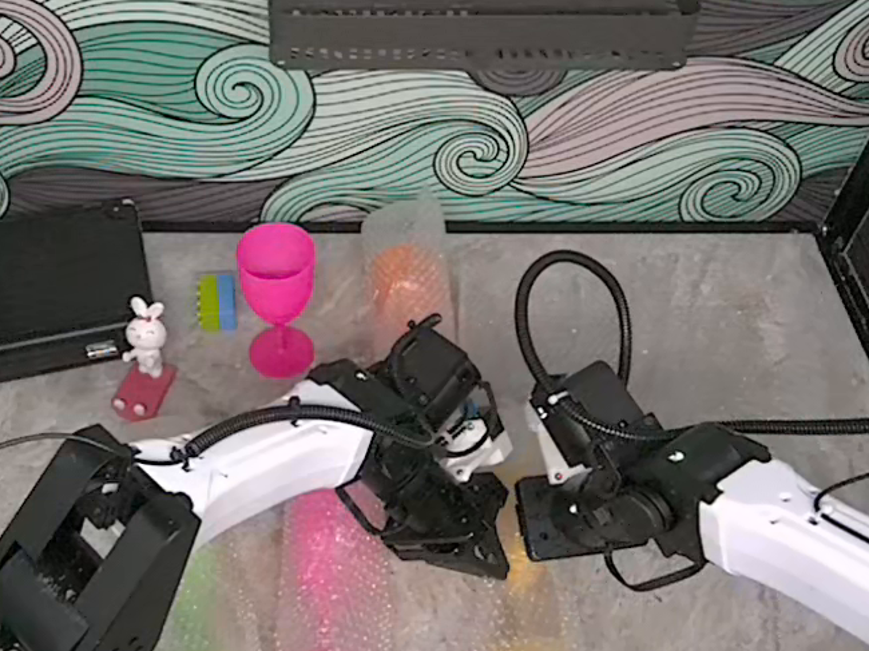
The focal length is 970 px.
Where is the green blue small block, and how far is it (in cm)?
(214, 298), 114.5 cm
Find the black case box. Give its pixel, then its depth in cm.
(63, 286), 117.7 cm
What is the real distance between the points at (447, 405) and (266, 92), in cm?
52.3
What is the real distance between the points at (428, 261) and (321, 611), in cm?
42.1
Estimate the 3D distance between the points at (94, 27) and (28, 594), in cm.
71.5
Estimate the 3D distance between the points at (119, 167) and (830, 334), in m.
0.886
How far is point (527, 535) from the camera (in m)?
0.768
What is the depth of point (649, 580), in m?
0.711
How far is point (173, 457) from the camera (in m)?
0.554
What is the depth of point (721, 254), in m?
1.213
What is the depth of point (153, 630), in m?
0.531
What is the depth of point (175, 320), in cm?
114.7
